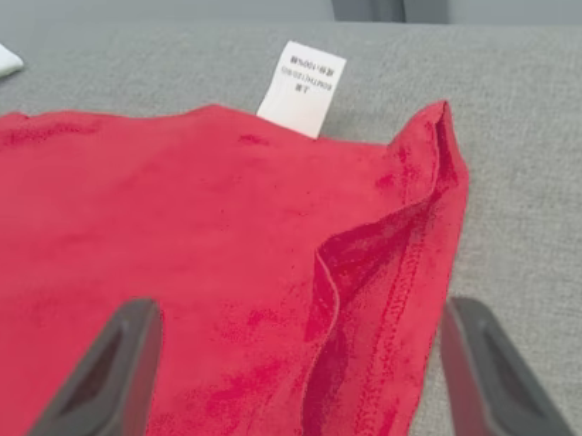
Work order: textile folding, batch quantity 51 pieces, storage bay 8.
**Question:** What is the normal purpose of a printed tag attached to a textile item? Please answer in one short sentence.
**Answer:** It normally provides information about the item, such as its size or material.

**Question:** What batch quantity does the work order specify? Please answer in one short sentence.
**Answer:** The work order specifies a batch quantity of 51 pieces.

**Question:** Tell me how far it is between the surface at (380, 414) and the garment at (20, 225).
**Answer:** roughly 15.6 cm

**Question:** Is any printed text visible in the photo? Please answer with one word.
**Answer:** Yes

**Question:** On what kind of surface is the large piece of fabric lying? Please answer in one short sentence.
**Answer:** The fabric is lying on a grey, textured surface.

